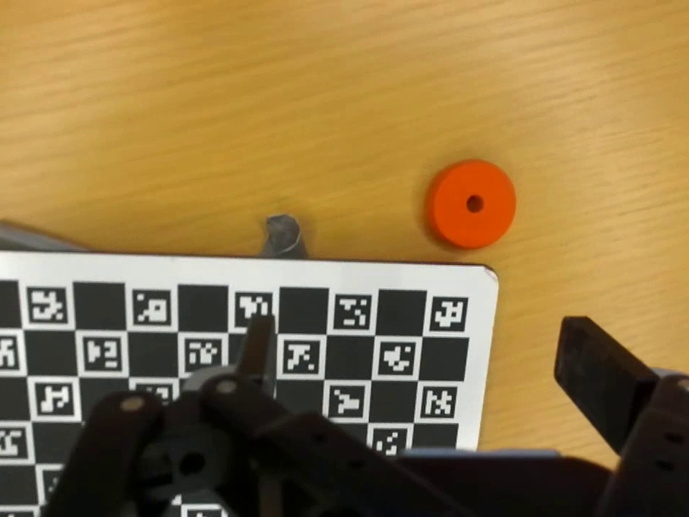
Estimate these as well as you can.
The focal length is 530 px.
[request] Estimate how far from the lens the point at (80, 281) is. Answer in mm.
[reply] approximately 200 mm
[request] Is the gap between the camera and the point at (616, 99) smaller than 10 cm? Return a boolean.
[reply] false
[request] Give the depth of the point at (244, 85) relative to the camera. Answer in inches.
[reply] approximately 8.4 in
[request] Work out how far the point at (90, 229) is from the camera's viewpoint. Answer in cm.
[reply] approximately 21.6 cm
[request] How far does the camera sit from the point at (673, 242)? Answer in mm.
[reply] approximately 246 mm
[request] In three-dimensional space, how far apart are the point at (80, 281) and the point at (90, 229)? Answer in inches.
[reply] approximately 1.1 in
